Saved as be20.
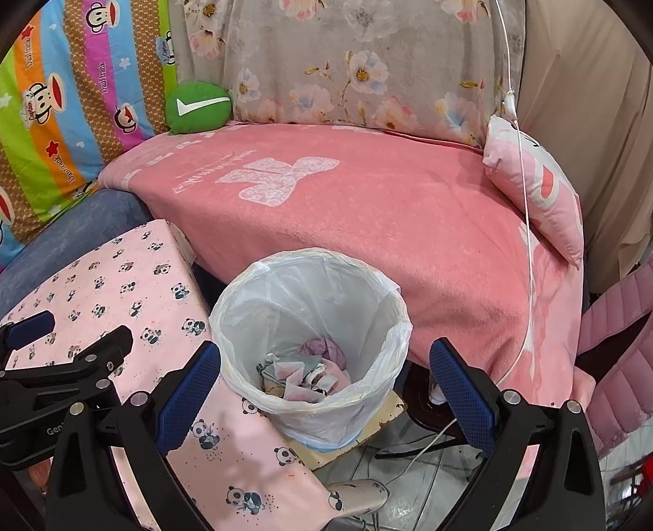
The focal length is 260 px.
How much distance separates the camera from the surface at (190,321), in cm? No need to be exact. 31 cm
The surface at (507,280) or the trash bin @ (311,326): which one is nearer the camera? the surface at (507,280)
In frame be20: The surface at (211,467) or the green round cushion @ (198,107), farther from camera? the green round cushion @ (198,107)
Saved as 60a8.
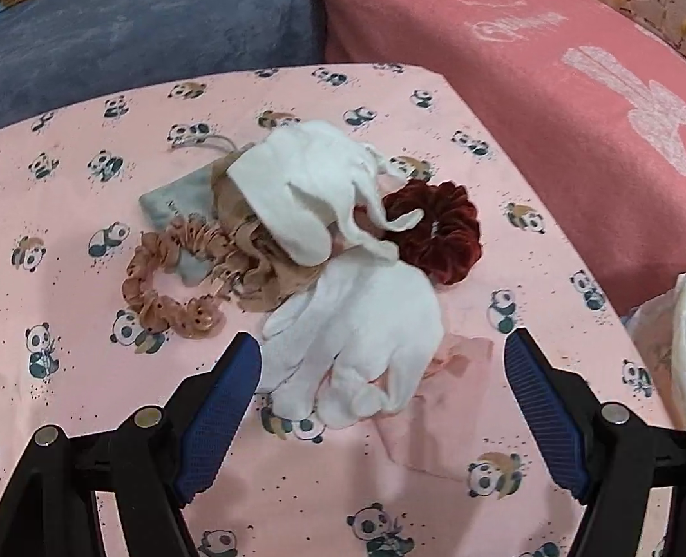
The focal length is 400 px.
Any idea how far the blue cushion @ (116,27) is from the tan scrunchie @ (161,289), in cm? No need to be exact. 42 cm
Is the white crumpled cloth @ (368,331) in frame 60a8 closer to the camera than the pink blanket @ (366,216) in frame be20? yep
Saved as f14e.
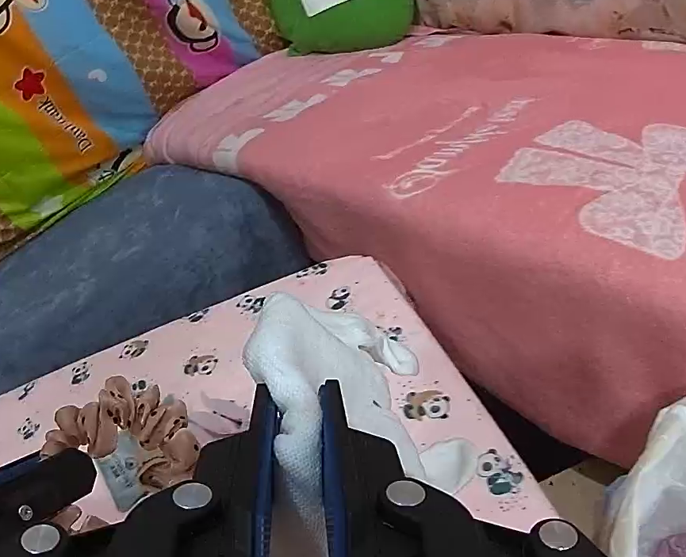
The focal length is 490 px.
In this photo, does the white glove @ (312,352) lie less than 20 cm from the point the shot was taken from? yep
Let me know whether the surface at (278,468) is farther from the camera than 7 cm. yep
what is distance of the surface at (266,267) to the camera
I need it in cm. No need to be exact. 80 cm
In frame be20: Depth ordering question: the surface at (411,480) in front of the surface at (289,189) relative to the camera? nope
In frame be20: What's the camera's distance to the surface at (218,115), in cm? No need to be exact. 104 cm
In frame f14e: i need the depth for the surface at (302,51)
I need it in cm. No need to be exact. 112 cm
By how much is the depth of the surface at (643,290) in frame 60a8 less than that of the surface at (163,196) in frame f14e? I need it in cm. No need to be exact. 46 cm
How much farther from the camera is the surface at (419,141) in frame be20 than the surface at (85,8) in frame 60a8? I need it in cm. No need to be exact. 37 cm
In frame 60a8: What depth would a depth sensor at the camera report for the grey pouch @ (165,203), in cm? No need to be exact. 24 cm
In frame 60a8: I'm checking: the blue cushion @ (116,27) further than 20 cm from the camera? yep
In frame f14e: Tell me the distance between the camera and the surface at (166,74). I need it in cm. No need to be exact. 94 cm
